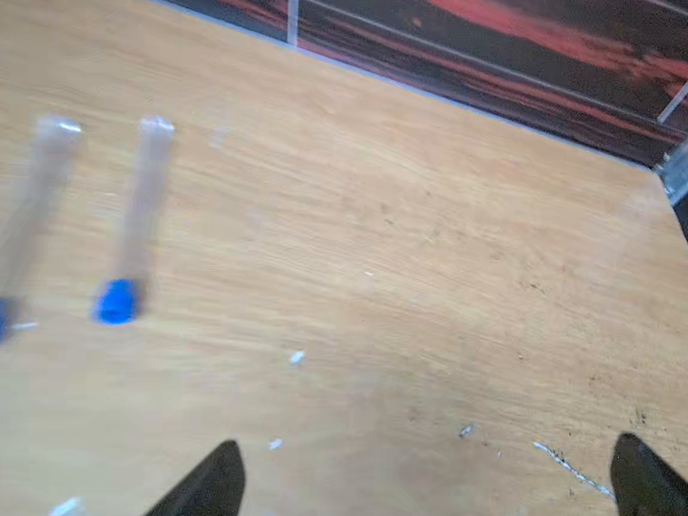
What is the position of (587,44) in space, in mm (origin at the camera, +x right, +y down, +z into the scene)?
(258, -213, 377)

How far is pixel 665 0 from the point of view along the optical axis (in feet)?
1.075

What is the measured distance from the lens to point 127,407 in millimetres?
229

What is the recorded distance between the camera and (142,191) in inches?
12.02

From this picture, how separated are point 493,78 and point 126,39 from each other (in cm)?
36.8

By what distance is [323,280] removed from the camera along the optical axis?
0.284 m

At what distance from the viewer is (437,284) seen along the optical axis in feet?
0.962

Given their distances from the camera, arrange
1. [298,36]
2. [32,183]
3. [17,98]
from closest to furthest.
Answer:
1. [32,183]
2. [17,98]
3. [298,36]

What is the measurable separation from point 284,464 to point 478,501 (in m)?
0.106

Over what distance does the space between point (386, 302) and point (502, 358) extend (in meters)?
0.087

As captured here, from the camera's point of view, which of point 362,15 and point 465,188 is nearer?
point 465,188

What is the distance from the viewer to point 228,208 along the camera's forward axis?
30.7 centimetres

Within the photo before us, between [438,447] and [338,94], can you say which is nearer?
[438,447]

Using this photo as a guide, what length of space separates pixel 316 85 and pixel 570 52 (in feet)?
0.898

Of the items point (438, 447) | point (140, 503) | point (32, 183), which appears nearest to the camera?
point (140, 503)

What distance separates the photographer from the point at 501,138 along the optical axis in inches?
16.07

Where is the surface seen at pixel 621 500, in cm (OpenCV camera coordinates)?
(6.3, 5.2, 8.5)

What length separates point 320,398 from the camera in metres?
0.240

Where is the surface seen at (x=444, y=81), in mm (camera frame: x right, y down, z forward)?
(120, -195, 451)

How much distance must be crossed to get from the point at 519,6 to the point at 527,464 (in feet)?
1.266

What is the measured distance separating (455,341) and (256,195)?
0.177 metres

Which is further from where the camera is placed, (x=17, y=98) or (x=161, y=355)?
(x=17, y=98)

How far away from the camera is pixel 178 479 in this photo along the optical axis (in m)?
0.214
